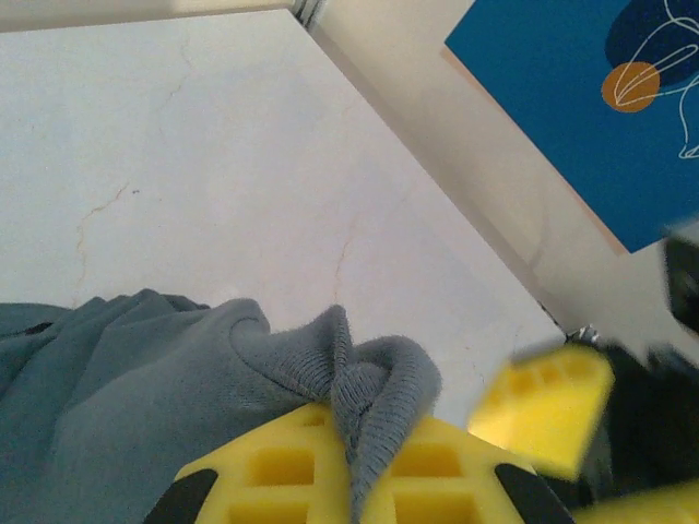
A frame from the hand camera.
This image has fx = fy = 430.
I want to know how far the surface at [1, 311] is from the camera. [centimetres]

The depth is 32.6 centimetres.

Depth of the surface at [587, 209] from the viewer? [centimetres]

It's about 61.8 centimetres away.

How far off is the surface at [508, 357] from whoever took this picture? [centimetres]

Somewhere near 57.6 centimetres.

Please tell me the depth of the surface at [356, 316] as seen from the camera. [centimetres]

49.2 centimetres.

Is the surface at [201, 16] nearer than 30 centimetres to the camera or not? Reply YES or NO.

NO.

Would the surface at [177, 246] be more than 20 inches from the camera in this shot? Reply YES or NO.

NO.

